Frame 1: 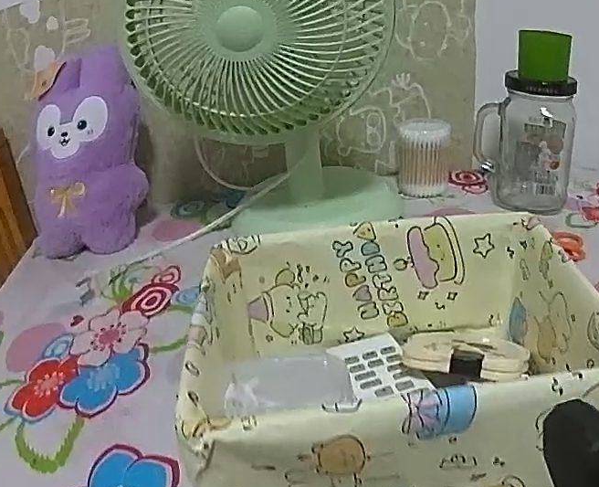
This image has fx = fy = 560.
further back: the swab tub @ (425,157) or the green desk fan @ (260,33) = swab tub
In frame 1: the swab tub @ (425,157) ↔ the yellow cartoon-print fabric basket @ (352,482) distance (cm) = 44
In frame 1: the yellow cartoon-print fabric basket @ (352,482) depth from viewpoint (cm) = 21
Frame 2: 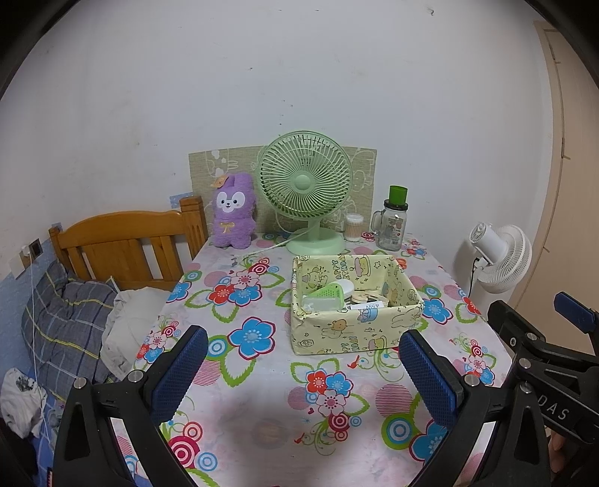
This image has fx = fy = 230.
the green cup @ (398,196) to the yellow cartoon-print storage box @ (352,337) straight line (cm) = 43
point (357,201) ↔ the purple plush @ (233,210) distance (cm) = 40
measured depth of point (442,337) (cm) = 36
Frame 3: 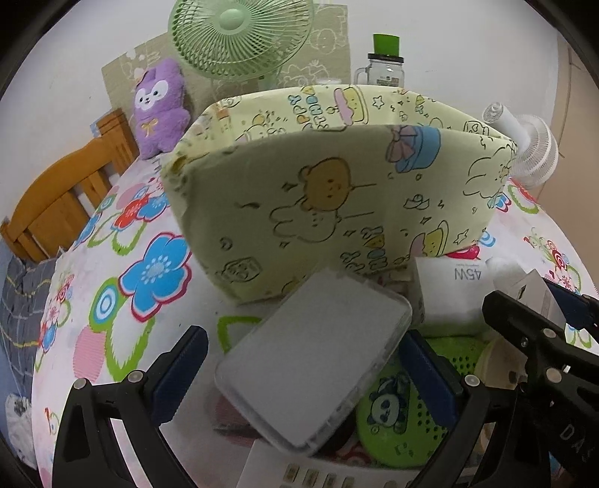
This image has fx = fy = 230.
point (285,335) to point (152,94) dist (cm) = 51
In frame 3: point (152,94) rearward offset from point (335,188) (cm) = 21
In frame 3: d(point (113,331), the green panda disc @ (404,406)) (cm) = 21
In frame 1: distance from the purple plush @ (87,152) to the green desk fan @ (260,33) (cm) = 25
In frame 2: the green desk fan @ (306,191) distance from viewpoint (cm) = 49
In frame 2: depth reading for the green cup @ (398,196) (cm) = 58
